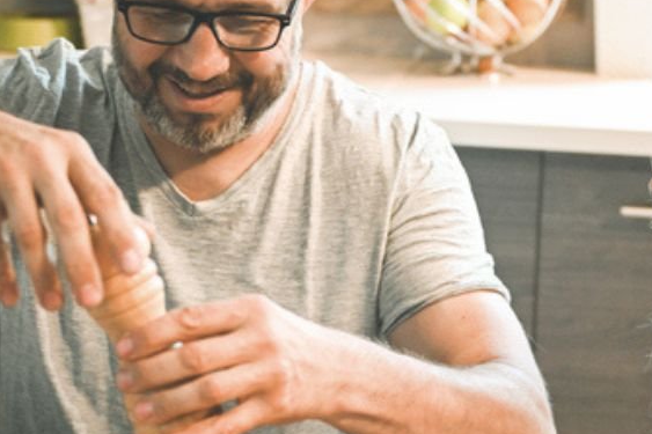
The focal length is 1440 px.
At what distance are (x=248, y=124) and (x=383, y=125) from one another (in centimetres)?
19

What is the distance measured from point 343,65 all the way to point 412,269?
131 cm

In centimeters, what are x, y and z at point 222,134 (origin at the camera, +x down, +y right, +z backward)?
(-9, -11, -155)

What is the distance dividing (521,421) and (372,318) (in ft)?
1.10

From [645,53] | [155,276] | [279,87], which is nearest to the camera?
[155,276]

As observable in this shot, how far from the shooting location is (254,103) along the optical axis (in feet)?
5.07

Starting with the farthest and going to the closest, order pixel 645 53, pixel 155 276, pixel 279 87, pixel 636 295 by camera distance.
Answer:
pixel 645 53
pixel 636 295
pixel 279 87
pixel 155 276

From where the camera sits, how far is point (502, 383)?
137 cm

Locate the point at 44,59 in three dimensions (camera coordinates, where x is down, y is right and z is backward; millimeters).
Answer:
(-194, -347, -1805)

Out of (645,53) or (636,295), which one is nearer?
(636,295)

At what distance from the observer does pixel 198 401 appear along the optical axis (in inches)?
41.1

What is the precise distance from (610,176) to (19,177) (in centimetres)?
142

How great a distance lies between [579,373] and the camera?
2382 millimetres

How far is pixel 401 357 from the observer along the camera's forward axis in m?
1.30

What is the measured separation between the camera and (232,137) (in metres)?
1.56

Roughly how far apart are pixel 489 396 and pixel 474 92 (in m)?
1.29

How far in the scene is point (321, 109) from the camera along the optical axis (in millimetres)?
1686

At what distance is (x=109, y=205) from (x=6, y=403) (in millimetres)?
713

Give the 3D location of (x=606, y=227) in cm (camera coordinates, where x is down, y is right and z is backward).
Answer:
(2, 45, -232)

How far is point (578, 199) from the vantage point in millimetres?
2313

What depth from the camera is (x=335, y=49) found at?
9.82 feet

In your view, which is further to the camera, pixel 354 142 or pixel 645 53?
pixel 645 53
